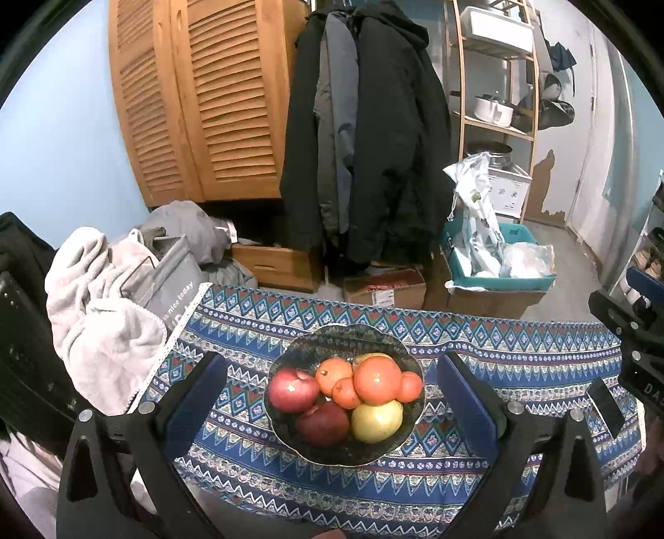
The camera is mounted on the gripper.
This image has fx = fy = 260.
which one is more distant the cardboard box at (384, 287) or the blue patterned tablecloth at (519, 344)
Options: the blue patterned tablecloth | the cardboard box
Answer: the cardboard box
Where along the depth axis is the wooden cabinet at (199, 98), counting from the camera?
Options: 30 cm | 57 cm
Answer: 57 cm
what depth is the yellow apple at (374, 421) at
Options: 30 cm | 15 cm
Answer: 30 cm
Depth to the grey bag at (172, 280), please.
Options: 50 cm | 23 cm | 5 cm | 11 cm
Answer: 50 cm
